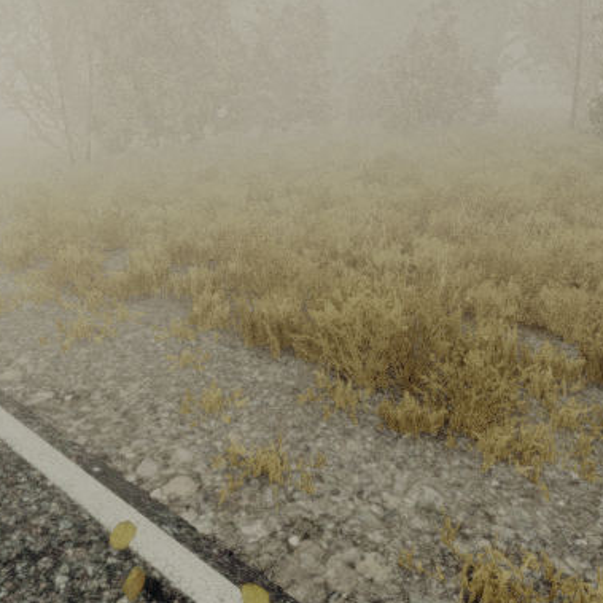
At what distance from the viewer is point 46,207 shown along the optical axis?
7.24m

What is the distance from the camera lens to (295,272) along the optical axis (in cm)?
528

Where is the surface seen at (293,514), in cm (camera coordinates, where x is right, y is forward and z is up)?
(-7, 276, -108)

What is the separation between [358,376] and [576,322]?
1.99m

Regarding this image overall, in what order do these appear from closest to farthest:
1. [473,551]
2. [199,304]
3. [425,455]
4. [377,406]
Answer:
[473,551], [425,455], [377,406], [199,304]

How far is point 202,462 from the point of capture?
10.1 feet

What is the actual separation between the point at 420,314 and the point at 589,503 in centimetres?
133

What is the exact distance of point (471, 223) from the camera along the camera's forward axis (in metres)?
7.08

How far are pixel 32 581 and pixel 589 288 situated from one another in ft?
19.1

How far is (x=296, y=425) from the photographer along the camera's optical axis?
345 centimetres

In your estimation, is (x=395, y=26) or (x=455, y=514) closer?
(x=455, y=514)

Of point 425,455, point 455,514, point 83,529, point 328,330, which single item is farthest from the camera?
point 328,330

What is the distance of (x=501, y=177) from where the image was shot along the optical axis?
9920 mm

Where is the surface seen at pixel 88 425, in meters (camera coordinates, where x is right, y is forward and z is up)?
(-1.44, 3.34, -0.82)

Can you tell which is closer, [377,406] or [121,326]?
[377,406]

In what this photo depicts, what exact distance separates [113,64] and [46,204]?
947 centimetres

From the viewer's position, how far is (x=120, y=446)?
124 inches

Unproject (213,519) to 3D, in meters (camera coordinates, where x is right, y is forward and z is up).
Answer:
(-0.46, 2.66, -1.09)

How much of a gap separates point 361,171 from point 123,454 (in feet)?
30.2

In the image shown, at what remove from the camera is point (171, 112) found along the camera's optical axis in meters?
15.7

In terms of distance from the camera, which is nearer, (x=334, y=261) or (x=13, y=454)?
(x=13, y=454)

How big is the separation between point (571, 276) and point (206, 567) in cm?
500

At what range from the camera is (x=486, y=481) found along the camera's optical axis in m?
3.05
